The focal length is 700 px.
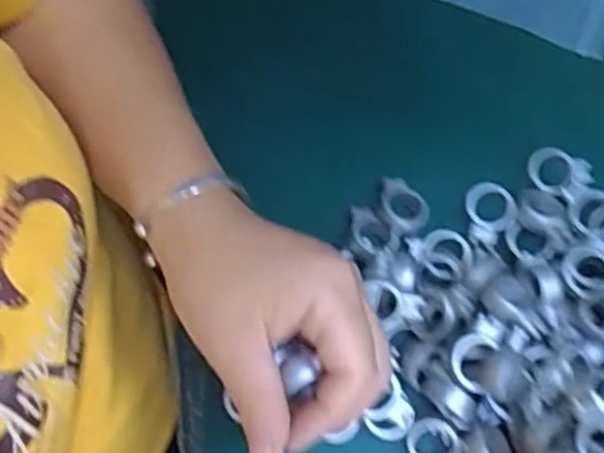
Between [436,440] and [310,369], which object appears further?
[436,440]

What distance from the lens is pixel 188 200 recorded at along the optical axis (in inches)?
11.55

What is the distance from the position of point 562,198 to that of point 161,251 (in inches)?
8.59

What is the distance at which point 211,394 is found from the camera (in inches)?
14.11

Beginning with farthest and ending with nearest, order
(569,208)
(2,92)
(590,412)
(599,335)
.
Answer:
(569,208) → (599,335) → (590,412) → (2,92)

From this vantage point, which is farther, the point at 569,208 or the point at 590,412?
the point at 569,208

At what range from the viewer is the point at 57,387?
0.284 meters

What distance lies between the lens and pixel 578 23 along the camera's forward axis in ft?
1.352

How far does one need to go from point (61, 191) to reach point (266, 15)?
0.325 m

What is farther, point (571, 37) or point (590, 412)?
point (571, 37)

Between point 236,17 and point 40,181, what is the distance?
1.150ft

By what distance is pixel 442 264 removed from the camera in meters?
0.364

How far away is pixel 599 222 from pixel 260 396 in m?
0.213

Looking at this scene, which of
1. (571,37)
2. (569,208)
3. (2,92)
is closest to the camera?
(2,92)

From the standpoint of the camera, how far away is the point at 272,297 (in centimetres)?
26.5

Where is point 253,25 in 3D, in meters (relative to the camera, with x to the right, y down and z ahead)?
(-0.038, -0.161, 0.577)

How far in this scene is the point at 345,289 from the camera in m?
0.263

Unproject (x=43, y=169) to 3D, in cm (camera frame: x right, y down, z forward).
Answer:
(-9.8, -2.1, 27.6)

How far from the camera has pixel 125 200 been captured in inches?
12.03

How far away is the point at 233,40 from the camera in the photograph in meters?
0.596

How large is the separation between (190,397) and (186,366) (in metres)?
0.016

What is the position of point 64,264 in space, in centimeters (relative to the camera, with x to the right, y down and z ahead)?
(-9.4, 1.5, 28.3)

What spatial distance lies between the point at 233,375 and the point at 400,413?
0.108 m
